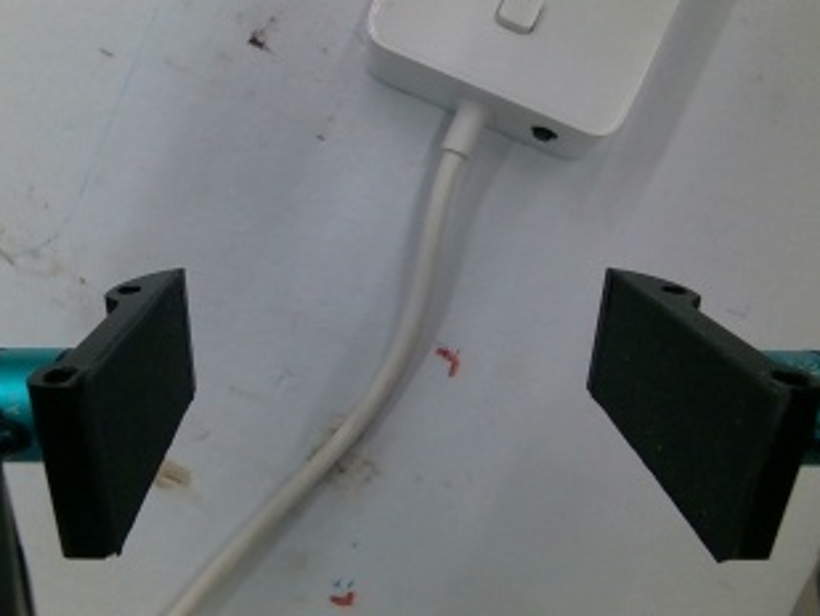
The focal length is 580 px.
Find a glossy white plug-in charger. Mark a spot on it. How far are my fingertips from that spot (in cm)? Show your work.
Where the fingertips would meet: at (394, 307), depth ≈ 11.2 cm
Glossy white plug-in charger: at (540, 46), depth ≈ 17.7 cm
Ahead = object depth − fingertip depth = 17.7 − 11.2 = 6.5 cm
Right of the fingertips ≈ 5.1 cm
Down from the fingertips ≈ -8.0 cm
Total distance = √(ahead² + right² + down²) = √(6.5² + 5.1² + (-8.0)²) = 11.5 cm
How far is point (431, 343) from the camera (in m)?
0.211
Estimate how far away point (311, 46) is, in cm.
21.1
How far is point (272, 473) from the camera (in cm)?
21.6
